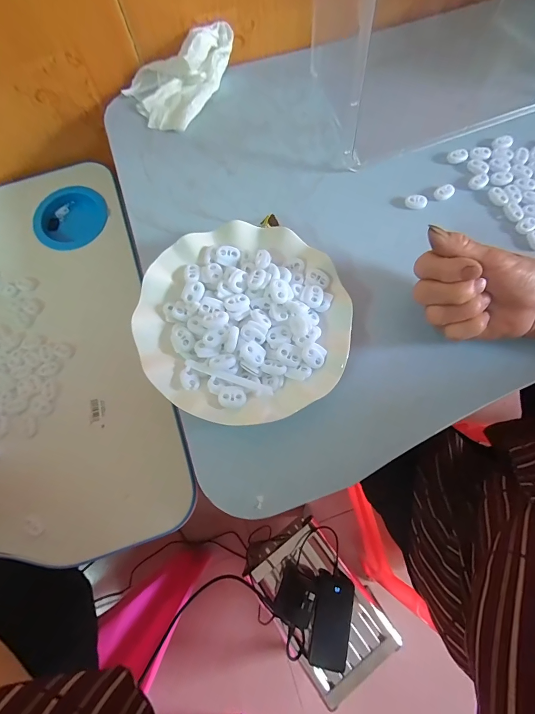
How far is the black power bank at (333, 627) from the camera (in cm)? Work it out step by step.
Edges: (337, 568), (325, 670)
Physical size: about 20.9 cm
Size in the image = sqrt((337 - 325)^2 + (670 - 568)^2) = 103 px
Focal length: about 320 px
Depth = focal length * physical size / size in the image = 320 * 20.9 / 103 = 64.9 cm
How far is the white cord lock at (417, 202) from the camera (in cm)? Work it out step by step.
Edges: (404, 202), (427, 202)
Physical size: about 2.5 cm
Size in the image = 427 - 404 = 23 px
Depth = focal length * physical size / size in the image = 320 * 2.5 / 23 = 34.8 cm
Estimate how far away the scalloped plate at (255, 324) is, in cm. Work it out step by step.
Edges: (131, 323), (352, 323)
Physical size: about 19.6 cm
Size in the image = 352 - 131 = 221 px
Depth = focal length * physical size / size in the image = 320 * 19.6 / 221 = 28.4 cm
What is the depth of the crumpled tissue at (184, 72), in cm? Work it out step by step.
Edges: (232, 28), (147, 126)
Physical size: about 14.1 cm
Size in the image = sqrt((232 - 147)^2 + (126 - 28)^2) = 130 px
Depth = focal length * physical size / size in the image = 320 * 14.1 / 130 = 34.7 cm
